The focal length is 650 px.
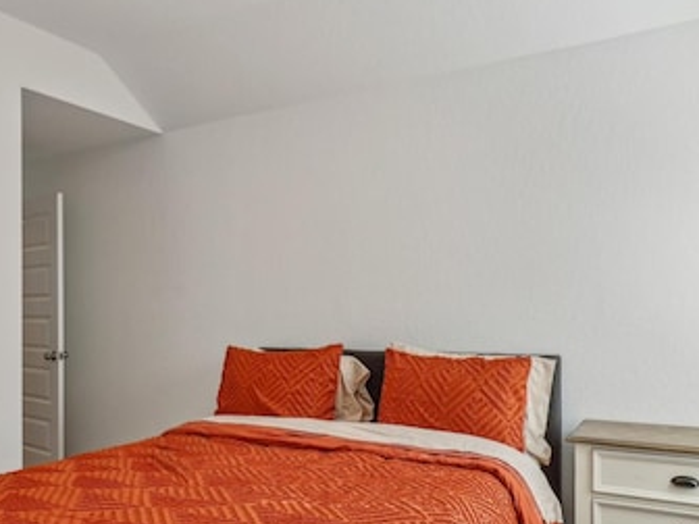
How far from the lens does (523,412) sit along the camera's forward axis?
2484 millimetres

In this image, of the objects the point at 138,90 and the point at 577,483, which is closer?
the point at 577,483

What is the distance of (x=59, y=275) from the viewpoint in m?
3.79

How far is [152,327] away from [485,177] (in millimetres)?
2185

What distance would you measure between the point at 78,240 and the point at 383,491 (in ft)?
10.7

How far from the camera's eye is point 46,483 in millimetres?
1799

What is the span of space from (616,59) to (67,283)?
3509 mm

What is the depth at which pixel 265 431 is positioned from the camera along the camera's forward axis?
8.17 feet

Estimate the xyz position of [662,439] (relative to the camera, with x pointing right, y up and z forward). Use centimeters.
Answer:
(107, -61, 224)

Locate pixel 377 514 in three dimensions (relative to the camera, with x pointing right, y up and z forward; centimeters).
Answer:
(7, -63, 157)

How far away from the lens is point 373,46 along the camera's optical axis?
124 inches

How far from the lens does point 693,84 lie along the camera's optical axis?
8.71 feet

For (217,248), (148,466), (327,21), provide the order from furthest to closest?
1. (217,248)
2. (327,21)
3. (148,466)

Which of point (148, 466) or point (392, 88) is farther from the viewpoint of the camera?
point (392, 88)

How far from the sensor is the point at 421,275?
3.15m

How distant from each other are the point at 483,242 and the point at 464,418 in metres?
0.88

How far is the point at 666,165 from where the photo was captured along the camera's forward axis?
2.67m

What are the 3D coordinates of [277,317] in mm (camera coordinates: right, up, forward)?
(-397, -308, 3524)

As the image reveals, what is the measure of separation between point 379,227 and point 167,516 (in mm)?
2015

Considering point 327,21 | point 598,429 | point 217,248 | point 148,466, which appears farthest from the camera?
point 217,248

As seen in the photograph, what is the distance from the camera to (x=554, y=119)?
9.55 feet

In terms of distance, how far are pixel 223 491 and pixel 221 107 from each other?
2.50 meters

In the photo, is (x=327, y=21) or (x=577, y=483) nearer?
(x=577, y=483)
